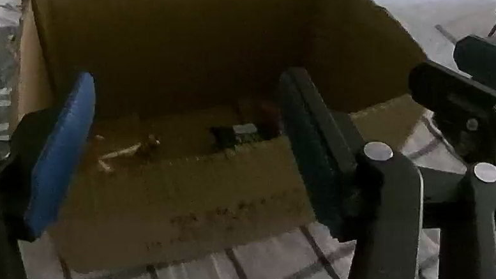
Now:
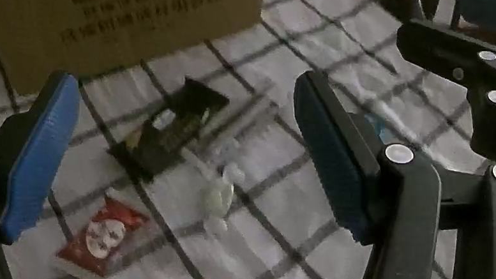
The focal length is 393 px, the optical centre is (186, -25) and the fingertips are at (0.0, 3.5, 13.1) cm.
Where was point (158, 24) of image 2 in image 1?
[261, 225]
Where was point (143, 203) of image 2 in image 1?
out of view
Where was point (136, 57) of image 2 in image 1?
[222, 246]
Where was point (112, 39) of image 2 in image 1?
[203, 241]
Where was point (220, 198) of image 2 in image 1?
out of view
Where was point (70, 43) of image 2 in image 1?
[153, 247]
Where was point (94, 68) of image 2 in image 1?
[171, 258]
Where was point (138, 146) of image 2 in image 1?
out of view
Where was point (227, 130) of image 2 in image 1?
out of view
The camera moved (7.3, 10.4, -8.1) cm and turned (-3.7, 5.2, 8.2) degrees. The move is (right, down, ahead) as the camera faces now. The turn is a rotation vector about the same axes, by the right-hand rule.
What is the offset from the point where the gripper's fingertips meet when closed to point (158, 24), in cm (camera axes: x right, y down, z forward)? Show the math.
In image 1: (261, 225)
Lens distortion: too large to triangulate
Depth by eye ≈ 31.4 cm
Right of the camera = (x - centre x) × depth / focal length = (158 - 186) × 31.4 / 393 = -2.2 cm
Down from the camera = (y - centre y) × depth / focal length = (24 - (-25)) × 31.4 / 393 = 3.9 cm
From the fingertips = (right, down, depth) - fingertips = (-2.2, 3.9, 31.4) - (0.0, 3.5, 13.1) = (-2.2, 0.4, 18.3) cm
Between the fingers? no
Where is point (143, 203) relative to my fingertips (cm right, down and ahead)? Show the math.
In image 1: out of view, so can't triangulate
Depth by eye ≈ 22.3 cm
Right of the camera ≈ -2.8 cm
Down from the camera ≈ 14.7 cm
From the fingertips = (right, down, depth) - fingertips = (-2.8, 14.7, 22.3) - (0.0, 3.5, 13.1) = (-2.8, 11.2, 9.2) cm
Between the fingers? no
